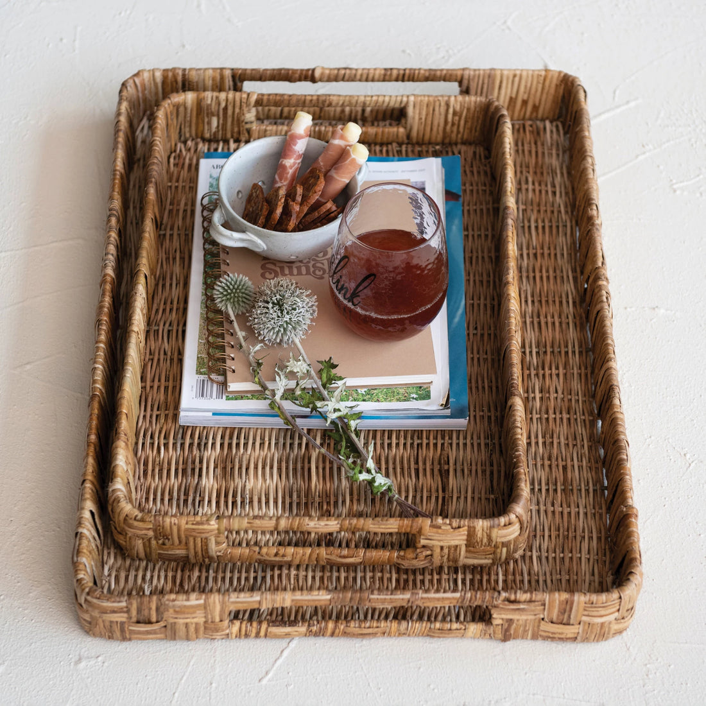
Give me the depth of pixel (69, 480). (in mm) 977
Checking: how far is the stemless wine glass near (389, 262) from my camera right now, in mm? 929
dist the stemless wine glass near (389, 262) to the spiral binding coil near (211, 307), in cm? 17.0
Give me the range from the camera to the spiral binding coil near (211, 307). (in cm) 101.8
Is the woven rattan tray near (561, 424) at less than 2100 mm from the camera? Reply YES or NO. YES
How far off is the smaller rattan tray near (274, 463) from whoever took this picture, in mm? 965
